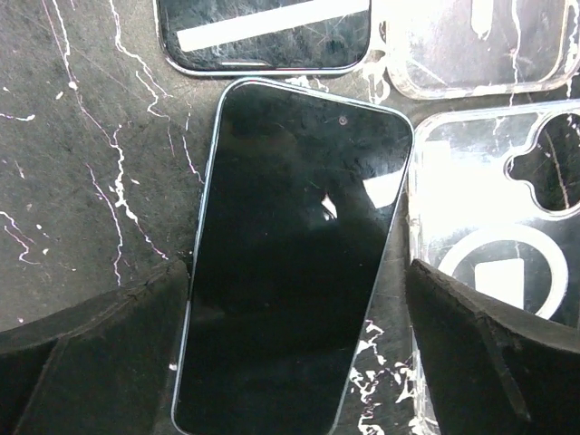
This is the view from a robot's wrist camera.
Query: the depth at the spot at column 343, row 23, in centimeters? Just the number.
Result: 13.5
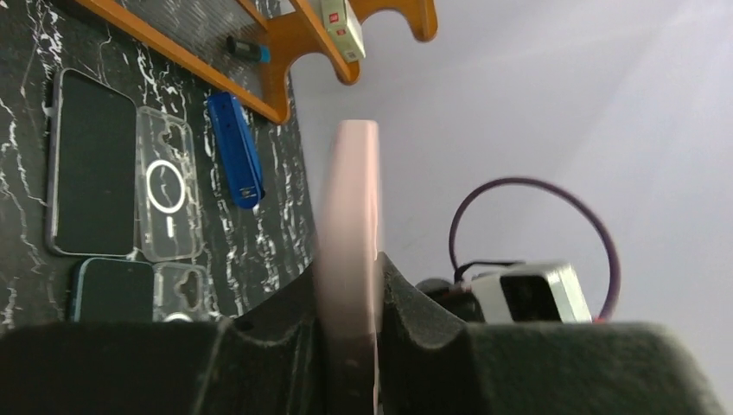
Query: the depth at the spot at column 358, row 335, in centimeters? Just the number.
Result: 8.1
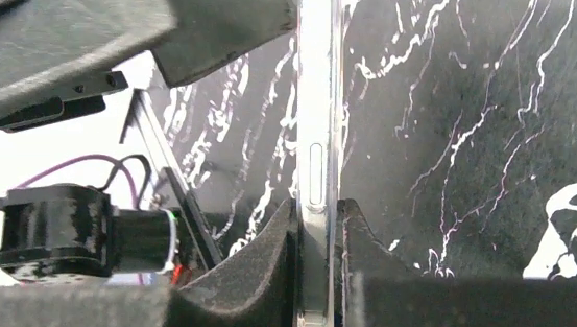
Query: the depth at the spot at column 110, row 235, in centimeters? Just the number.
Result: 42.7
